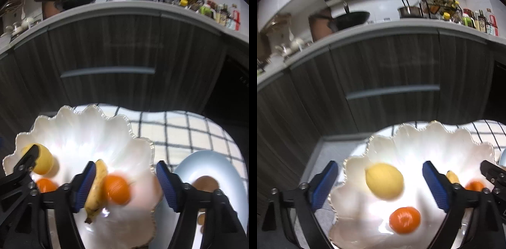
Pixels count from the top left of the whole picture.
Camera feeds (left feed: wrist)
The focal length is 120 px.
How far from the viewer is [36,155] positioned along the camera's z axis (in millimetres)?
115

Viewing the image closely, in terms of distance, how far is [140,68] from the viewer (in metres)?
0.617

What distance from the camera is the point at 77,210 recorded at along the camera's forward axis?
0.059 meters

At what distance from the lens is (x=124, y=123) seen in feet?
0.644

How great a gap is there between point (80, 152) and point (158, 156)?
15.8 cm

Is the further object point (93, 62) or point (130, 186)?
point (93, 62)

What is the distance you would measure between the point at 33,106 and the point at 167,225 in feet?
3.863

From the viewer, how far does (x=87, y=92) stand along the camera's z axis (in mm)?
759

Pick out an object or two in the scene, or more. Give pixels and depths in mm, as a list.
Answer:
- pale blue plate (218, 160): 184 mm
- brown kiwi (205, 182): 135 mm
- checked cloth (191, 130): 261 mm
- banana (96, 188): 155 mm

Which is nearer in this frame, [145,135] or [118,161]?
[118,161]

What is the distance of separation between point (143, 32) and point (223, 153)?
59.7 centimetres

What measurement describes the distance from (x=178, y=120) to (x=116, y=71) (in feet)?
1.630

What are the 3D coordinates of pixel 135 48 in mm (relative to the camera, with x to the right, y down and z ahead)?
(57, -398, 525)

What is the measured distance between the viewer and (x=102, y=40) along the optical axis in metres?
0.492

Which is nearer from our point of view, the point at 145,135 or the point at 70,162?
the point at 70,162

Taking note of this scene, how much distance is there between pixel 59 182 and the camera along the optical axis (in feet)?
0.593

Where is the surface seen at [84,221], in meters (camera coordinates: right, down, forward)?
(-0.059, 0.141, 0.123)

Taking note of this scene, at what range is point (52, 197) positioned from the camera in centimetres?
5.9
